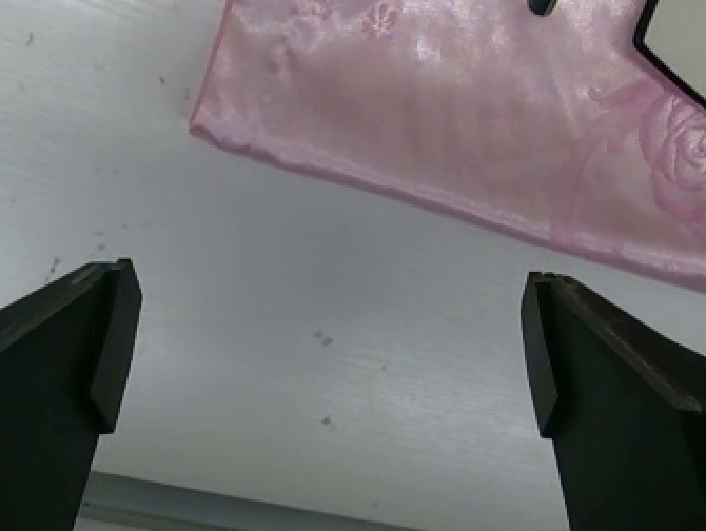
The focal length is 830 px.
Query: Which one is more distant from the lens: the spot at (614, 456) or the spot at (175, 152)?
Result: The spot at (175, 152).
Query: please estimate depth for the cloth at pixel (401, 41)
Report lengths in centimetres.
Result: Around 33.6 centimetres.
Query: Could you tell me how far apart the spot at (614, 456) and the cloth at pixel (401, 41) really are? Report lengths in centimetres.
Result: Around 25.7 centimetres.
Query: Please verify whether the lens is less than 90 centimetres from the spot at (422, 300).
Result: Yes.
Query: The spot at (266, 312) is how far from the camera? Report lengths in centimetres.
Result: Around 36.4 centimetres.
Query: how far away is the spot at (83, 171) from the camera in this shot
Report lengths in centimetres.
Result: Around 33.1 centimetres.
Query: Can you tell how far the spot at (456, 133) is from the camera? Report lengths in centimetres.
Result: Around 35.0 centimetres.
